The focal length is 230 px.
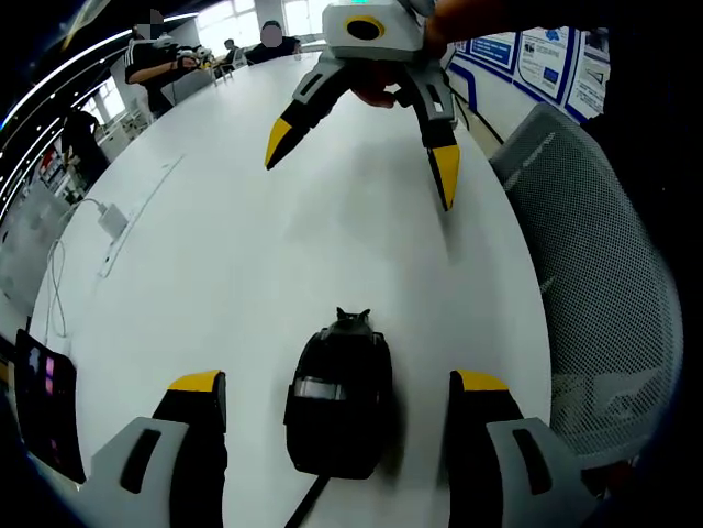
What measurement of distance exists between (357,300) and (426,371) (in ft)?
0.274

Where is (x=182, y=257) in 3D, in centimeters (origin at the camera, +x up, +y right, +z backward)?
(1.3, -19.2, -22.7)

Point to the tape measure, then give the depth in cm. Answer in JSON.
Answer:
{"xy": [337, 407], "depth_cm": 6.7}

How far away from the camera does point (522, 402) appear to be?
0.139 m

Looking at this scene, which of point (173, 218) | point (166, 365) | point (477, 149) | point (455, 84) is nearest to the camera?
point (166, 365)

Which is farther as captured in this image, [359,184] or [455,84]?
[455,84]

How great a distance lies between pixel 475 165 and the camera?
0.293 metres

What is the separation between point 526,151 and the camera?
9.14 inches

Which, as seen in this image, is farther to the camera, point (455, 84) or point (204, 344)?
point (455, 84)

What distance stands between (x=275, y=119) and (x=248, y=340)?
17.22 inches

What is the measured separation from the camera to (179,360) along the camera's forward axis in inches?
6.57

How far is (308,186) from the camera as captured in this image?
27.2cm

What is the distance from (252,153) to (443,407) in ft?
1.376

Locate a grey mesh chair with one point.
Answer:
(593, 275)

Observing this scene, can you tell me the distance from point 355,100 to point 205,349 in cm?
54.4

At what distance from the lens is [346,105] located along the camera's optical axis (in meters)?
0.417

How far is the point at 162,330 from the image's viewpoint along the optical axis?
18.2 centimetres

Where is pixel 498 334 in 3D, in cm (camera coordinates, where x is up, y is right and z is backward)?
(-6.1, 14.1, -17.4)

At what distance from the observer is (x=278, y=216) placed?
24.9cm
